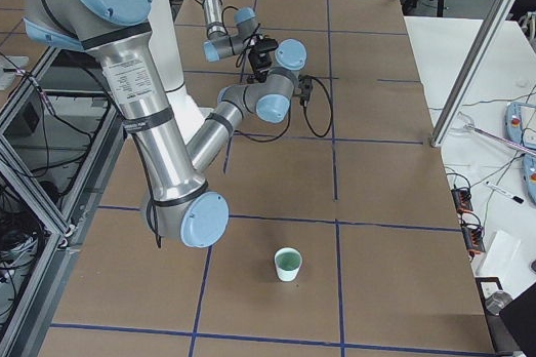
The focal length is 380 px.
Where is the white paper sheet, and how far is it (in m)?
(499, 260), 1.262 m
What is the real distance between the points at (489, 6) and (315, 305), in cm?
96.4
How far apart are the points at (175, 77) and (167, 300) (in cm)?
72.2
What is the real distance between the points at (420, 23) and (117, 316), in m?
2.244
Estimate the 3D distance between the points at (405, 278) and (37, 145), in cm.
245.3
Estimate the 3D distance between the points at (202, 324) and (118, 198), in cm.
55.4
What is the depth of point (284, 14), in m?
2.037
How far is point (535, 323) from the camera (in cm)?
88.2
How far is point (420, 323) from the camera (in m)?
1.039
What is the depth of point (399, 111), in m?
1.566
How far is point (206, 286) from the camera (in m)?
1.106
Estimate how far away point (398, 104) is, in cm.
158.9
